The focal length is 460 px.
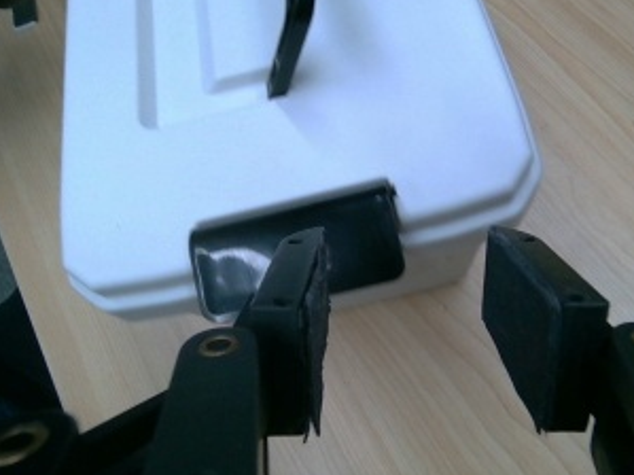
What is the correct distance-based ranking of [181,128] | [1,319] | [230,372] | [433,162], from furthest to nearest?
[1,319] → [181,128] → [433,162] → [230,372]

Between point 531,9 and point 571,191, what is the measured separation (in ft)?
0.51

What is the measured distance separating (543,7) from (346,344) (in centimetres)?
29.3

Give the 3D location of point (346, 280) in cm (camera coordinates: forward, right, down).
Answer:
(15.4, 1.0, 1.5)

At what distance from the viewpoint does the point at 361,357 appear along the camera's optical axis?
0.915ft

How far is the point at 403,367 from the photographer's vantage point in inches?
10.68

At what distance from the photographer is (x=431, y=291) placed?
0.926ft

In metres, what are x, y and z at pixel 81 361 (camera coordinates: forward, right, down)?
(0.320, -0.153, 0.082)

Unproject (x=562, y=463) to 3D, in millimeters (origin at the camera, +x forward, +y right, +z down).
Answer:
(236, 133, 123)

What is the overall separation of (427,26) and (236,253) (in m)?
0.11

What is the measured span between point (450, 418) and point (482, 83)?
186 mm

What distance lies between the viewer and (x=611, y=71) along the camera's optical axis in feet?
1.00

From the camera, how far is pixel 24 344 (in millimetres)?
413

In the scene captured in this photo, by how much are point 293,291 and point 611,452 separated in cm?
5.5

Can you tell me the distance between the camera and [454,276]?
0.27m

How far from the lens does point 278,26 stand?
0.640ft

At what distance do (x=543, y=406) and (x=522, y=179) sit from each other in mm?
103

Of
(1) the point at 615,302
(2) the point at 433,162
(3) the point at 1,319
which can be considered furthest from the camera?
(3) the point at 1,319

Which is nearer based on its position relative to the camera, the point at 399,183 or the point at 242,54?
the point at 399,183

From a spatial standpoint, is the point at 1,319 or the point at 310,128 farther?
the point at 1,319

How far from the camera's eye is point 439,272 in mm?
244

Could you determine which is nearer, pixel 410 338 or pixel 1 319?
pixel 410 338

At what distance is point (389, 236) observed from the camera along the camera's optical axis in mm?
150
